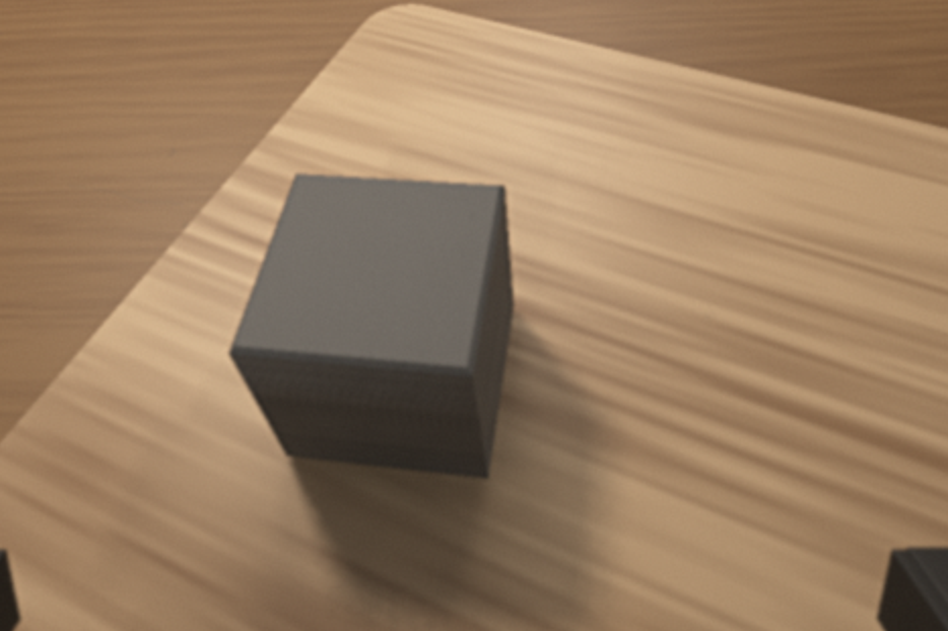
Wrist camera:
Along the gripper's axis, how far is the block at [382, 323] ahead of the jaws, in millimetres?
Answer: The forward distance from the fingertips along the tool axis to the block at [382, 323] is 31 mm.
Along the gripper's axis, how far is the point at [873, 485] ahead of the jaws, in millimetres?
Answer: The forward distance from the fingertips along the tool axis to the point at [873, 485] is 35 mm.
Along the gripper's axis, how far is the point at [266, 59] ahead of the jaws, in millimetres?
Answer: The forward distance from the fingertips along the tool axis to the point at [266, 59] is 144 mm.
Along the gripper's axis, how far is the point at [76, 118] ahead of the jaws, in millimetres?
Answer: The forward distance from the fingertips along the tool axis to the point at [76, 118] is 131 mm.
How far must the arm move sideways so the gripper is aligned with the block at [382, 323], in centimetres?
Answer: Seen from the wrist camera, the block at [382, 323] is offset from the fingertips by 1.0 cm left.
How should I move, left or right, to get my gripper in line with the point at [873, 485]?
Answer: Relative to my fingers, the point at [873, 485] is on my right.
